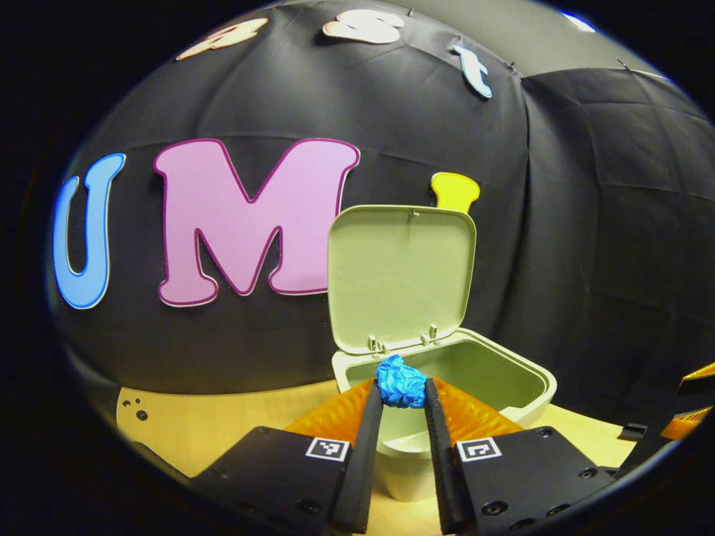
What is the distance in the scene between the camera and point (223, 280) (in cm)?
34.3

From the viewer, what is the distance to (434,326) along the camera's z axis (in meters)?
0.28

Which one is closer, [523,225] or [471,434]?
[471,434]

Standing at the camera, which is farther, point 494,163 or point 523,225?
point 523,225

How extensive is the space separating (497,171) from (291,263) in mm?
575

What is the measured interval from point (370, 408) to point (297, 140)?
396 millimetres

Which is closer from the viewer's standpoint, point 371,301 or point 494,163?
point 371,301

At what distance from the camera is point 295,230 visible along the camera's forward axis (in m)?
0.37

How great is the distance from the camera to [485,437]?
0.06 meters

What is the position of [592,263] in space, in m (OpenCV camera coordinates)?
(0.729, -0.029, 0.476)

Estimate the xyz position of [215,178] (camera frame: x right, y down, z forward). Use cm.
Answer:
(-21.8, -15.0, 28.7)

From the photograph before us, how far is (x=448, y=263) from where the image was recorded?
276 millimetres

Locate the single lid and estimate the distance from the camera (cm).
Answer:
[402,275], 26.7 cm

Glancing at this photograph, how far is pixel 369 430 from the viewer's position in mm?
75

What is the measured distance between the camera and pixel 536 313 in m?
0.63

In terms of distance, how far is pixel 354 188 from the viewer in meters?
0.38

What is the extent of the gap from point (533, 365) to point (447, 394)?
0.16 meters

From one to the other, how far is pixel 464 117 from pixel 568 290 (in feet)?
2.24
